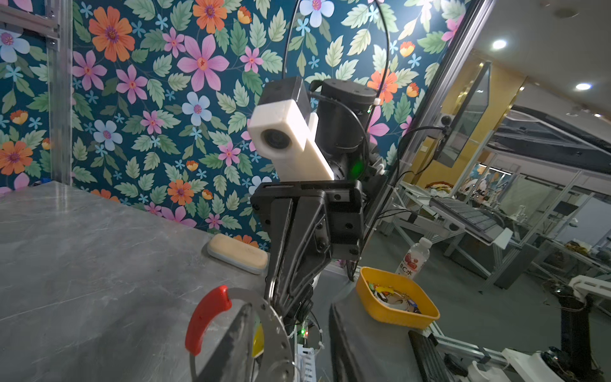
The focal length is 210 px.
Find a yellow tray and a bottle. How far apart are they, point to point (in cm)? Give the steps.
Yellow tray: at (383, 313), depth ≈ 60.2 cm
Bottle: at (413, 261), depth ≈ 79.1 cm
Offset across the image ≈ 20.7 cm
Depth offset = 79.1 - 60.2 = 18.9 cm
Distance = sqrt(offset across the image^2 + depth offset^2) = sqrt(20.7^2 + 18.9^2) = 28.0 cm
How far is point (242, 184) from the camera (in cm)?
72.4
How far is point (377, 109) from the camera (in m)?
0.630
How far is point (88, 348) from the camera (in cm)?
34.7
